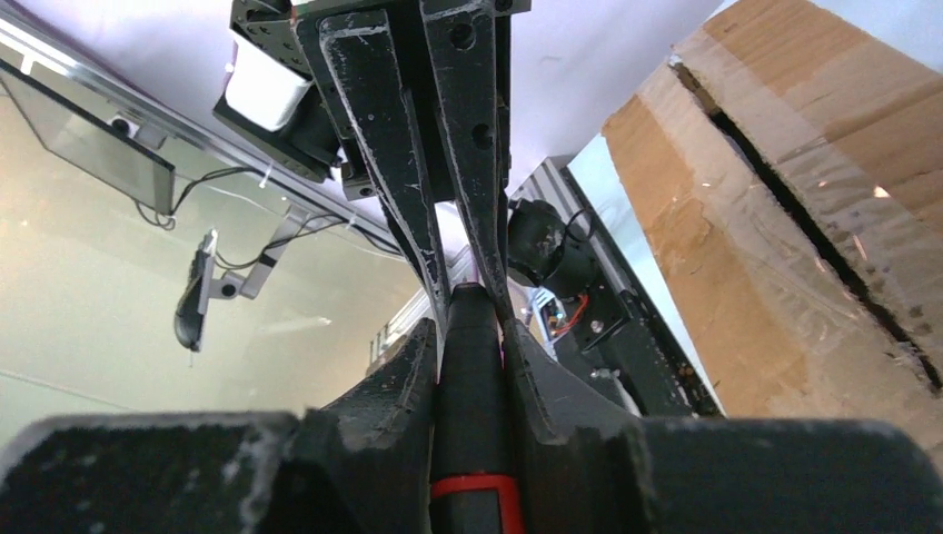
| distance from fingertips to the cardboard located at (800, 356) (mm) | 123 |
